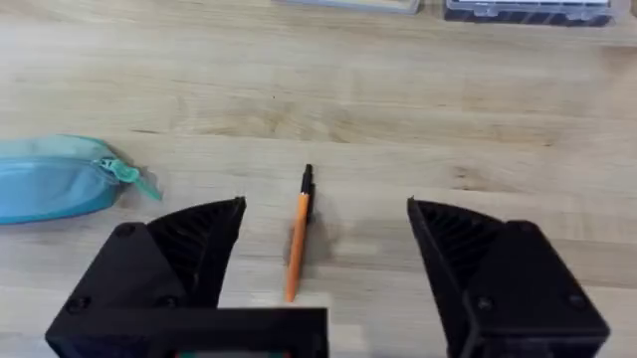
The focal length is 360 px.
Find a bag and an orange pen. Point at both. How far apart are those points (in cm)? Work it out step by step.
Bag: at (63, 172), depth ≈ 34.2 cm
Orange pen: at (306, 185), depth ≈ 39.4 cm
Difference in the image plane ≈ 22.6 cm
Depth difference = 39.4 - 34.2 = 5.2 cm
Straight-line distance = sqrt(difference in the image plane^2 + depth difference^2) = sqrt(22.6^2 + 5.2^2) = 23.2 cm
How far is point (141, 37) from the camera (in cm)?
44.7
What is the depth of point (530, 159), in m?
0.401
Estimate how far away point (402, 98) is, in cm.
42.0
